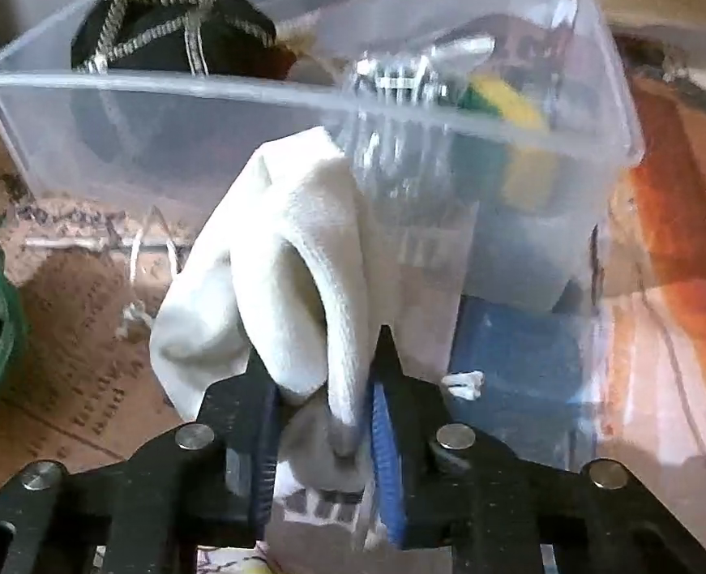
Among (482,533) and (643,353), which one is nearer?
(482,533)

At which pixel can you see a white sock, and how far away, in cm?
(283, 267), 9.3 cm

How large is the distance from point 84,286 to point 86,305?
1.1cm

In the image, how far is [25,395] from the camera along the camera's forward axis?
148mm

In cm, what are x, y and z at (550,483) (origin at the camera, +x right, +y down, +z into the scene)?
(3.3, 3.4, 7.5)

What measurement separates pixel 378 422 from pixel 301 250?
0.035 metres

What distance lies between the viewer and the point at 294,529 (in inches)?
4.78

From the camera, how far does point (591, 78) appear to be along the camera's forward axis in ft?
0.554

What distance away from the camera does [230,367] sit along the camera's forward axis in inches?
4.18

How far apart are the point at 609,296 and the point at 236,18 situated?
0.200m

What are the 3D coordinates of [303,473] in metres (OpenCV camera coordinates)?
(-0.011, 0.044, 0.112)

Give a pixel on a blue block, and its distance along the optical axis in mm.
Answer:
(519, 356), 155 mm

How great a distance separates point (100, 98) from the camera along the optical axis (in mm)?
151

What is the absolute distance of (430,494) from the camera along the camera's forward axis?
0.074 meters

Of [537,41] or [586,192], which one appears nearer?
[586,192]

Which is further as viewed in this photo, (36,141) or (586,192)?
(36,141)

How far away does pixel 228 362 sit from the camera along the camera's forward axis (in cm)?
10.6

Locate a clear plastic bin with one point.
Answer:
(298, 105)

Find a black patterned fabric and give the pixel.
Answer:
(170,31)

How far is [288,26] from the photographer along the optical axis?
0.289 m

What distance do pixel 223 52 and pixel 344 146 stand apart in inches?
3.69
